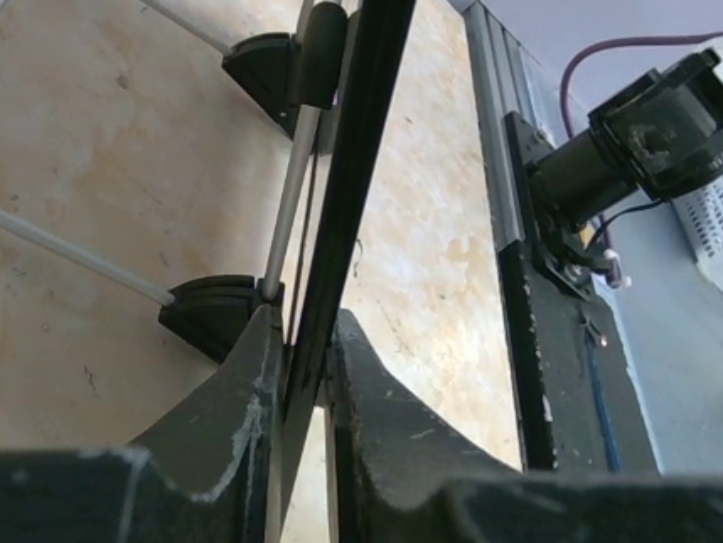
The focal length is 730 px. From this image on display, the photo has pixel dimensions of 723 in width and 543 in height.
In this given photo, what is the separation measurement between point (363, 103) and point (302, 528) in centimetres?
20.0

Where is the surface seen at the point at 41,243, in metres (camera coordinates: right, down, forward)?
(-0.104, -0.009, 0.229)

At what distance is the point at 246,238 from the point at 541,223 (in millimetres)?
307

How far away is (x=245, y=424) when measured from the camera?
0.088 m

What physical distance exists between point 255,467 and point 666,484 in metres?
0.063

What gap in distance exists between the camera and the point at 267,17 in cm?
42.8

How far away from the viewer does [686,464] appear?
0.549m

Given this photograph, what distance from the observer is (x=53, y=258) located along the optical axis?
0.231 meters

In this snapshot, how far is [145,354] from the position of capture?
24.1 centimetres

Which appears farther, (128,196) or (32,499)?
(128,196)

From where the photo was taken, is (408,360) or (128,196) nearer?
(128,196)

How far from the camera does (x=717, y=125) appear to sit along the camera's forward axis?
512mm

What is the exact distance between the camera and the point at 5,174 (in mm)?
232

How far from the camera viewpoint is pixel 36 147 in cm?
24.8

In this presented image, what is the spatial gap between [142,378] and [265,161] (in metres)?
0.148

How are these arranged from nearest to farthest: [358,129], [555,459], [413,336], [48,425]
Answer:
[358,129]
[48,425]
[413,336]
[555,459]

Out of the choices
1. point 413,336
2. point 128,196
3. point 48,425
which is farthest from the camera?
point 413,336

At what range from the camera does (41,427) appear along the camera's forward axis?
0.201 meters

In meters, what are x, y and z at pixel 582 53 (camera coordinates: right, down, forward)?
(0.245, -0.245, 0.822)

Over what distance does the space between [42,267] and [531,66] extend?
706 millimetres

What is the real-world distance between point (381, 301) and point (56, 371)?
0.599 feet

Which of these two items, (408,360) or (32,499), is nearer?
(32,499)

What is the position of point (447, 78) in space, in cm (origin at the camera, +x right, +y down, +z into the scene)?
(7.1, -16.2, 60.8)
